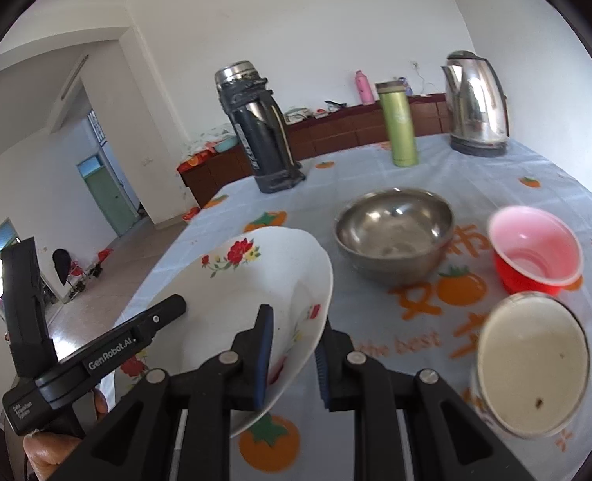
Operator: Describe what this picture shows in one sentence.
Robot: A black gripper reaches over a table with a fruit-patterned tablecloth, holding a white floral dish near bowls, bottles and a metal kettle.
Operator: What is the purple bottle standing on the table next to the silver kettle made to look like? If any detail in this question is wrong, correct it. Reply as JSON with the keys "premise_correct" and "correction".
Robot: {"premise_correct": false, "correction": "The bottle standing on the table next to the silver kettle is green, not purple."}
Operator: Looking at this photo, what's the depth of the surface at (311, 323)? [cm] Roughly is fine. Spell it out.
Robot: Ten centimetres
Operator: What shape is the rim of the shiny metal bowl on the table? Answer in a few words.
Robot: Round, like a circle
